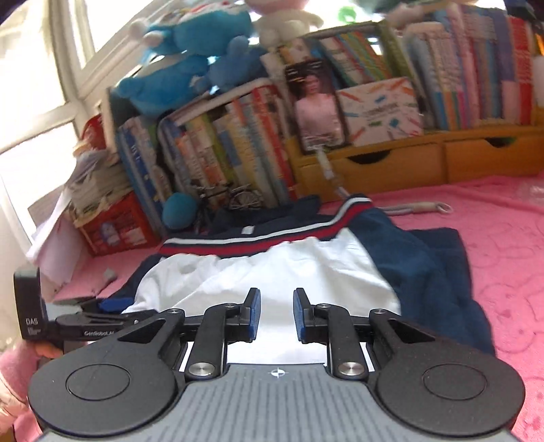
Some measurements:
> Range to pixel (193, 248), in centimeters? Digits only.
35.3
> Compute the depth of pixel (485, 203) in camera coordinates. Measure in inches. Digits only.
10.6
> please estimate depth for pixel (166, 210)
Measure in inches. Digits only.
19.3
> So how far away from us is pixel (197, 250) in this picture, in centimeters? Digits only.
34.6
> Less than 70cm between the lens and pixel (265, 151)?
Yes.
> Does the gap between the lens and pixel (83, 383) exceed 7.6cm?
No.
